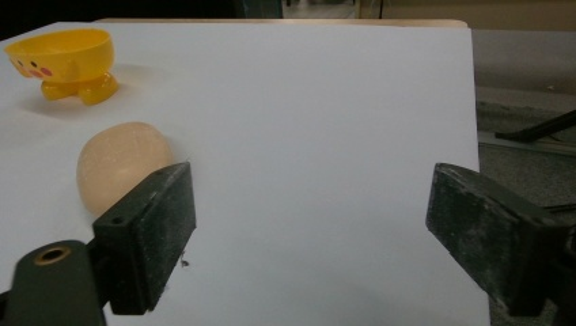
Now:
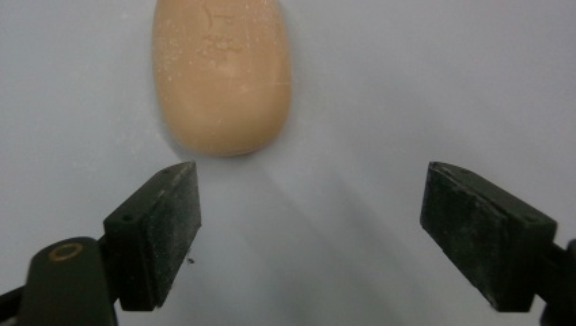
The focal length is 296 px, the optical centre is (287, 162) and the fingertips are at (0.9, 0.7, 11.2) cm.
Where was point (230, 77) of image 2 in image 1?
[126, 172]
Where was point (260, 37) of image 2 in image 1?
[145, 147]
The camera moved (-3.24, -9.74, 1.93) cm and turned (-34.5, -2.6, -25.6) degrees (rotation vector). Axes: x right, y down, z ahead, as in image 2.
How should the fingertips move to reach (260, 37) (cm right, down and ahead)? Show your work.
Match in image 1: (145, 147)
Lens distortion: small
With the camera's turn undone = (145, 147) rotated by (34.5, 2.6, 25.6) degrees = (191, -142)
Parallax in y = -142 − 37 = -179 px
Pixels from centre = -142 − 162 = -304 px
Depth = (focal length × move down − pixels from centre × move ahead) ÷ parallax = (296 × (-9.74) − (-304) × 1.93) ÷ (-179) = (-2883.04 − (-586.72)) ÷ (-179) = -2296.32 ÷ (-179) = 12.8 cm
Right of the camera = (x − centre x) × depth ÷ focal length = (260 − 287) × 12.8 ÷ 296 = -1.2 cm
Down from the camera = (y − centre y) × depth ÷ focal length = (37 − 162) × 12.8 ÷ 296 = -5.4 cm
From the fingertips = (right, down, depth) − fingertips = (-1.2, -5.4, 12.8) − (0.9, 0.7, 11.2) = (-2.1, -6.1, 1.6) cm
Between the fingers? no
